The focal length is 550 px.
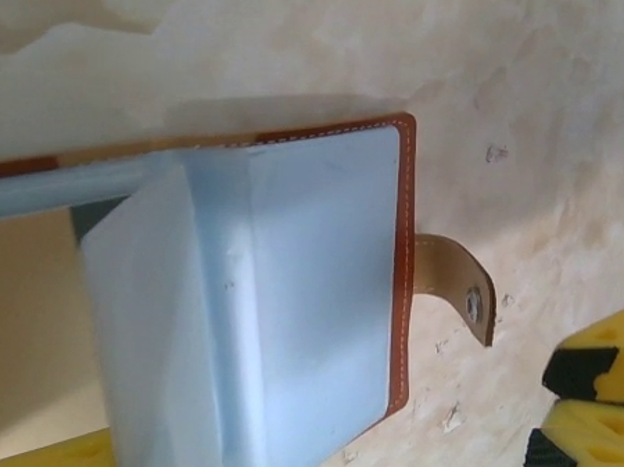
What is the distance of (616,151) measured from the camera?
277 mm

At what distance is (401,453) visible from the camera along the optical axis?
0.211 m

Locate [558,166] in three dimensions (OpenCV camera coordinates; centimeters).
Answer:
(11.1, -3.0, 24.0)

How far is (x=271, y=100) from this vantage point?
0.137 metres

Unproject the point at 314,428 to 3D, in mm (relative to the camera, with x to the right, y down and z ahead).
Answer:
(1, 56, 154)

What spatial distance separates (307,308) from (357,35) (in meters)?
0.075

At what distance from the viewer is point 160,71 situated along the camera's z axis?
0.388ft

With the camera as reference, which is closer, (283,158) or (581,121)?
(283,158)

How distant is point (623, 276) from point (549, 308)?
0.308ft

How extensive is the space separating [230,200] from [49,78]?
42 millimetres

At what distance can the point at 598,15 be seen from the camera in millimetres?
233

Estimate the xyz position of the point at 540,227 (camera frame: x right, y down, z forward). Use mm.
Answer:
(103, -3, 241)

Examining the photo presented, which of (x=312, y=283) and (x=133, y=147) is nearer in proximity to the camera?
(x=133, y=147)

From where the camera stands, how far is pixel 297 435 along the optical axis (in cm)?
15.0

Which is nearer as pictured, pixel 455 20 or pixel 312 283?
pixel 312 283

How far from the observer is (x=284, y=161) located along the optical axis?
0.419 feet

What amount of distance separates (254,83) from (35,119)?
49 mm

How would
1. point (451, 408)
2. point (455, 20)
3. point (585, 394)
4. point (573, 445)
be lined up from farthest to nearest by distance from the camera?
point (451, 408)
point (455, 20)
point (585, 394)
point (573, 445)

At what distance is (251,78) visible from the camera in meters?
0.132

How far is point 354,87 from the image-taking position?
15.4cm

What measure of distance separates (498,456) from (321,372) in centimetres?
16.7

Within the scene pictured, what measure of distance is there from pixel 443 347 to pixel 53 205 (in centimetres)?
15.4

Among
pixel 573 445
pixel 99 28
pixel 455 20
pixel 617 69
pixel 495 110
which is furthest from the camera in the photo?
pixel 617 69
